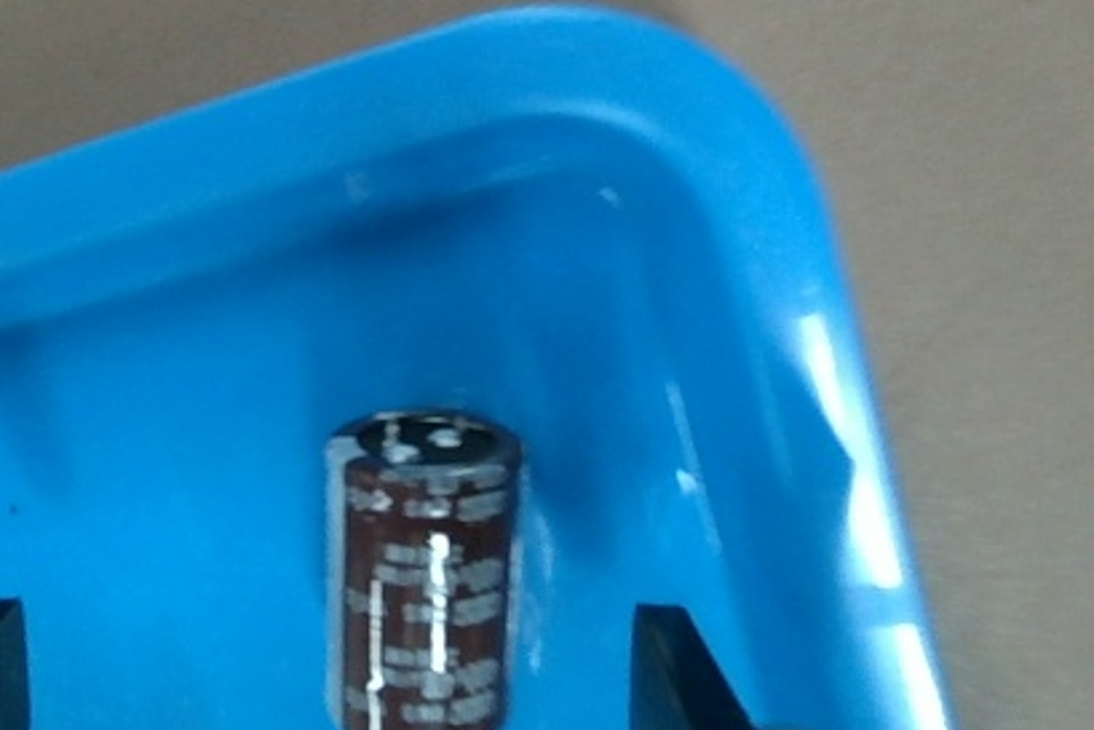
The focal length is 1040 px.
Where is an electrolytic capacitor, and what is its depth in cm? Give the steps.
Location: (423, 581)
Edge pixels: (333, 585), (509, 585)
Span in pixels = 509 - 333 = 176 px
Actual span ≈ 2.6 cm
Depth = focal length × actual span / span in pixels = 1040 × 2.6 / 176 = 15.4 cm
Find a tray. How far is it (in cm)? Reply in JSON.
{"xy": [760, 193], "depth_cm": 12.9}
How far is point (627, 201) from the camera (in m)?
0.16
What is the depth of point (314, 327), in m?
0.17
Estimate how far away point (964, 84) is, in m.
0.15
